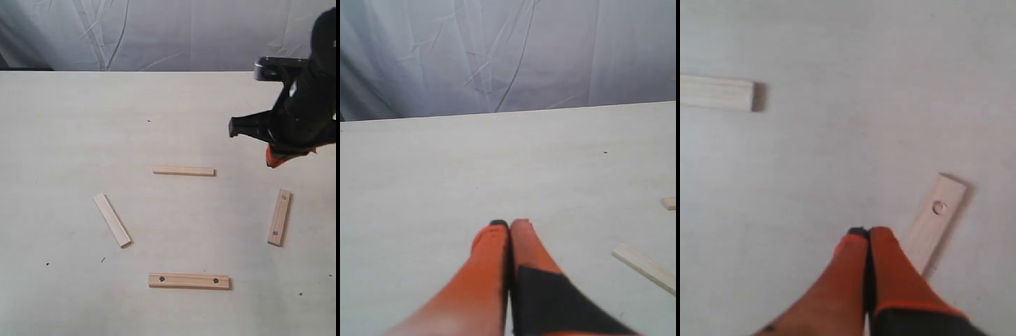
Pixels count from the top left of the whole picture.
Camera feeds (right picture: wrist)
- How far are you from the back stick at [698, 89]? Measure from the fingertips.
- 15.6 centimeters
